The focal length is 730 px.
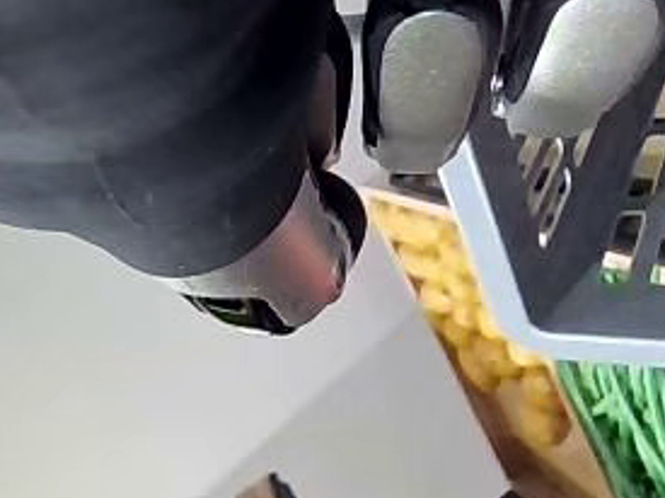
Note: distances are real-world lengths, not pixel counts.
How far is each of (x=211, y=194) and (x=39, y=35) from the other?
0.085 ft

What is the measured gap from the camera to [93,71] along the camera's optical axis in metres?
0.061

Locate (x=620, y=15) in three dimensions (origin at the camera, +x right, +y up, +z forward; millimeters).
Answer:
(36, 29, 95)

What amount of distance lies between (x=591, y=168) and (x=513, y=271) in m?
0.057

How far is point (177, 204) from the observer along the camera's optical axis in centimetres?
7.8

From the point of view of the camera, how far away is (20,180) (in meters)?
0.073

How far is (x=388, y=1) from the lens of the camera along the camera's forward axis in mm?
90

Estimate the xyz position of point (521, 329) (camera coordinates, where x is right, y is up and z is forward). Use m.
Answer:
(0.070, -0.030, 0.278)

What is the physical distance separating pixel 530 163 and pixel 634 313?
0.067 m

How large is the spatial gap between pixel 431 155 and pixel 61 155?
62mm

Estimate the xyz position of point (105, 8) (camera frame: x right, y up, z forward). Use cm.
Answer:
(-1.8, 1.9, 5.7)

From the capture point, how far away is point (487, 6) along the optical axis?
91 millimetres

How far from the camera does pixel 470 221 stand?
0.851ft

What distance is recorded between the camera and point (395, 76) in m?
0.100

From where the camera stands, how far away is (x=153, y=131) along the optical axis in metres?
0.069

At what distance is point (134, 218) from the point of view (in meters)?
0.078
